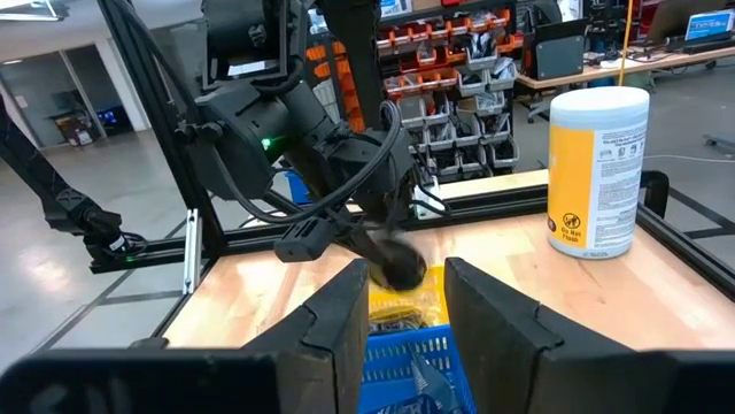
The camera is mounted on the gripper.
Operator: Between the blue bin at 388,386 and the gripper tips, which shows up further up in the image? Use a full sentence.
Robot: In the image, the gripper tips appear further up.
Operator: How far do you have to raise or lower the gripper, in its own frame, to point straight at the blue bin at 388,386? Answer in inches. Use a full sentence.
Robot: The TCP, moving up or down in the tool frame to center on the blue bin at 388,386, needs to go 10.0 inches down.
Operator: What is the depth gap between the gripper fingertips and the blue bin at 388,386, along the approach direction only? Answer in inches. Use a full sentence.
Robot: The gripper's remaining advance to be level with the blue bin at 388,386 is 7.9 inches.
